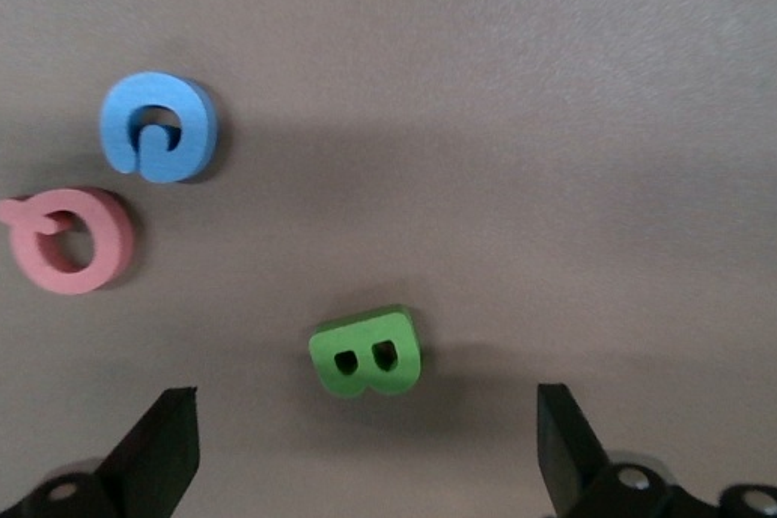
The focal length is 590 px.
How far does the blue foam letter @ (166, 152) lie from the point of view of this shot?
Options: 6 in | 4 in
6 in
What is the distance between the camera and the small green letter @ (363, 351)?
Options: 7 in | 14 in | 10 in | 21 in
7 in
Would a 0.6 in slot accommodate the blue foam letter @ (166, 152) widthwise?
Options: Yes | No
No
